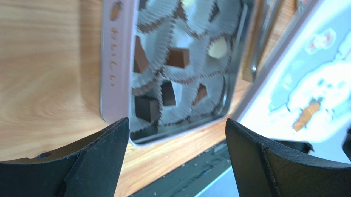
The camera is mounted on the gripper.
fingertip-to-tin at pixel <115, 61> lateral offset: left by 0.056 m
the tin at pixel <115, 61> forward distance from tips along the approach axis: 0.049 m
